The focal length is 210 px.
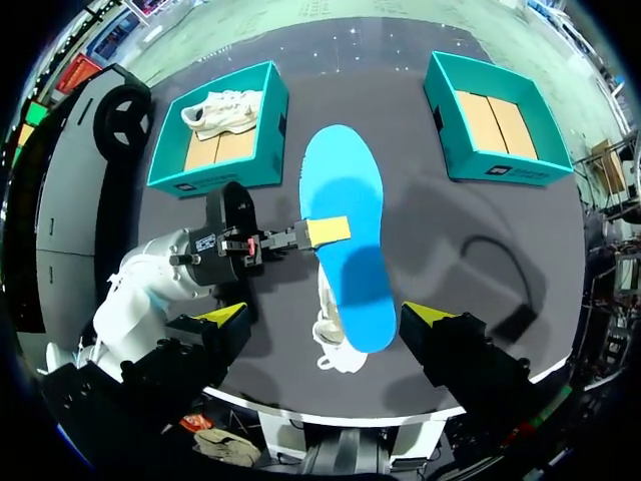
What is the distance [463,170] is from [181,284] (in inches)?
20.75

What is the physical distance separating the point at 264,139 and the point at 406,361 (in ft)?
1.880

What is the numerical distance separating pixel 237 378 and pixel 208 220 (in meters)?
0.523

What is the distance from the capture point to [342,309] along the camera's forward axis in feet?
0.677

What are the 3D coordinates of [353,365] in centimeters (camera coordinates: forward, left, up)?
(35.6, -5.5, -26.5)

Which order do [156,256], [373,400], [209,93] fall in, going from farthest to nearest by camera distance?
[209,93] > [373,400] > [156,256]

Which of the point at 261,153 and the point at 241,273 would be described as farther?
the point at 261,153

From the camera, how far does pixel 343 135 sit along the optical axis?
22.4 cm

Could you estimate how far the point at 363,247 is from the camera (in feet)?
0.672

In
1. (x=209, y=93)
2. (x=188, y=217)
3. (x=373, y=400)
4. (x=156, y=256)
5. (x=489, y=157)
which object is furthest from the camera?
(x=188, y=217)

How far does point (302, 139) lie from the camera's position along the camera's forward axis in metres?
0.499

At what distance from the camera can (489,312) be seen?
0.365m

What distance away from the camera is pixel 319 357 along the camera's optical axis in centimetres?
43.2

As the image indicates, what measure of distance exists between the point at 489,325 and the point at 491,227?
0.236 metres

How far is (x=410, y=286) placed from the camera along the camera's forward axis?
0.414 meters

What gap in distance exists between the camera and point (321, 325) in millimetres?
308

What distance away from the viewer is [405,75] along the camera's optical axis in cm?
46.9

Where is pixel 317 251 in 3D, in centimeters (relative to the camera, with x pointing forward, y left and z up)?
(20.8, 0.7, -2.0)

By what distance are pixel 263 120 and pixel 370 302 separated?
0.387 meters

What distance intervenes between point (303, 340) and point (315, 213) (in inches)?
13.98

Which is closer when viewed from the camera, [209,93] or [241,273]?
[241,273]

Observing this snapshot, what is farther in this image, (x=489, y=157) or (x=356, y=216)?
(x=489, y=157)

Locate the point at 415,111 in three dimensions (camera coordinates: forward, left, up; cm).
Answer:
(45.3, -23.3, 30.8)
